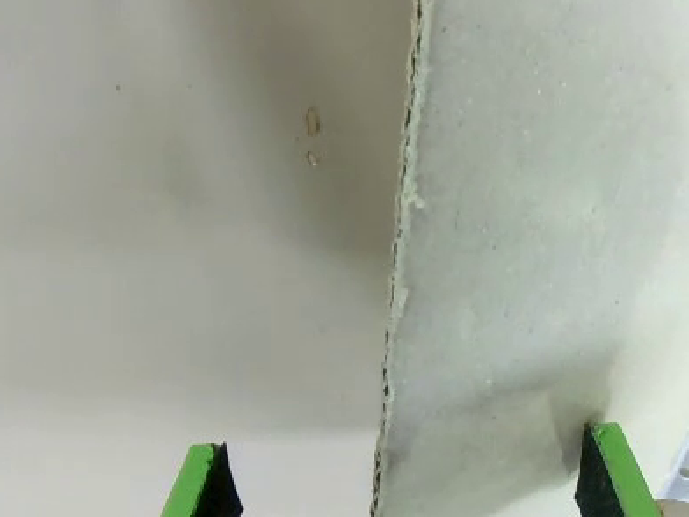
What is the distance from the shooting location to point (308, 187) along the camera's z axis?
242 mm

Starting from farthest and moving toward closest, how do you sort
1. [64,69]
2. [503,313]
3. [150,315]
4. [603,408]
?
[150,315], [64,69], [603,408], [503,313]

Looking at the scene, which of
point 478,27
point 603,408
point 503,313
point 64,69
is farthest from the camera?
point 64,69

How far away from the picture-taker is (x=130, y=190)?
235 millimetres

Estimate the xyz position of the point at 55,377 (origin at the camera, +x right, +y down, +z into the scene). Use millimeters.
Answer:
(-135, 55, 274)

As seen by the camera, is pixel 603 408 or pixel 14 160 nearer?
pixel 603 408

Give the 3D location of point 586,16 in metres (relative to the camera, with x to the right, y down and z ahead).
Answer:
(0.039, -0.039, 0.092)

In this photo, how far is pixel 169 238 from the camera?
0.247m

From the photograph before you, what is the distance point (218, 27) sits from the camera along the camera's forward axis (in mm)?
210

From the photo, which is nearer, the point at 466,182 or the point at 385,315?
the point at 466,182

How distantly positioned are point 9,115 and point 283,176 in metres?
0.109

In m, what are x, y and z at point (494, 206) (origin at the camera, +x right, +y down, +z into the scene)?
(0.024, -0.008, 0.101)

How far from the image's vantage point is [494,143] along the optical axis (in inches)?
3.78

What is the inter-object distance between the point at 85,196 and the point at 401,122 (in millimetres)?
125

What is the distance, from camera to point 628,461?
0.389ft

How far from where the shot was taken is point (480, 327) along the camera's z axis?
0.112 m

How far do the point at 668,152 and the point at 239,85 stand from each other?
15.5 centimetres

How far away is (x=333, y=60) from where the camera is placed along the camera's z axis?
0.721 feet

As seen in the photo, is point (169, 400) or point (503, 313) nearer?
point (503, 313)

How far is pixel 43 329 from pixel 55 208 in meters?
0.061

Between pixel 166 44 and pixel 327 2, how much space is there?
2.31 inches

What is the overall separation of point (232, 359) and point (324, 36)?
0.471ft

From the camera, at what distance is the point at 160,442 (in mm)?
297
